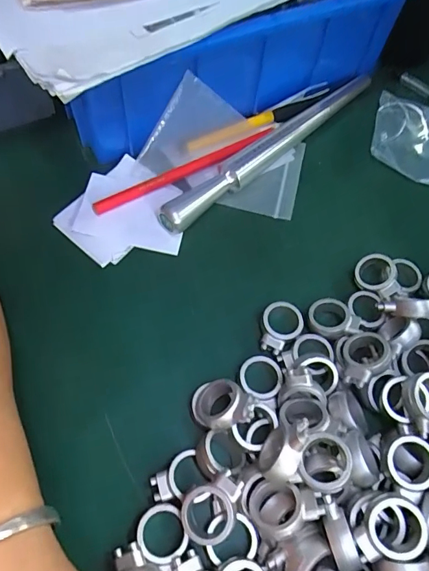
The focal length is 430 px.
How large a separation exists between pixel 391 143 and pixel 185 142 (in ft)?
0.547

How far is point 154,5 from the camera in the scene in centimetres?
26.9

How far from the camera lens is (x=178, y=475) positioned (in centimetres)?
22.1

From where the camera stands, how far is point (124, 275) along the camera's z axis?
0.286 m

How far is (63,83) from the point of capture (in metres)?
0.235

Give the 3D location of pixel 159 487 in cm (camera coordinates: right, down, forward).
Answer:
(-2.8, 10.5, 22.0)

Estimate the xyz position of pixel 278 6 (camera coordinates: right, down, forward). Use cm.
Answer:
(4.2, -18.6, 28.2)

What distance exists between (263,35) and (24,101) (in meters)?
0.178

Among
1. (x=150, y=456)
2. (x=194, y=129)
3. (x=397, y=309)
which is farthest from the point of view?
(x=194, y=129)

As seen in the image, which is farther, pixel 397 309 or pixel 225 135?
pixel 225 135

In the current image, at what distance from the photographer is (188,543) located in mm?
206

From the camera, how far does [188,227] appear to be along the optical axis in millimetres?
296

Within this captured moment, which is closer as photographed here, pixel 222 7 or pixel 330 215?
pixel 222 7

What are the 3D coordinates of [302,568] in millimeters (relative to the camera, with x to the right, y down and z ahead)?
(39, 125, 188)

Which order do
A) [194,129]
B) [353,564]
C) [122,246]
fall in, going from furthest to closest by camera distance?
[194,129] > [122,246] > [353,564]

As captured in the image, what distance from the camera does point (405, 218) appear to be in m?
0.346

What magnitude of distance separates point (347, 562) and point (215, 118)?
0.293 metres

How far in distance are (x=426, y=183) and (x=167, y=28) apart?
0.222m

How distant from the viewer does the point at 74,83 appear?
23.4 centimetres

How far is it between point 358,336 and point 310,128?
0.596 ft

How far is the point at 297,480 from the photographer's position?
202mm

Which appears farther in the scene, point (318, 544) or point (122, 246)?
point (122, 246)

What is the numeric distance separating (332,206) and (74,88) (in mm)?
206
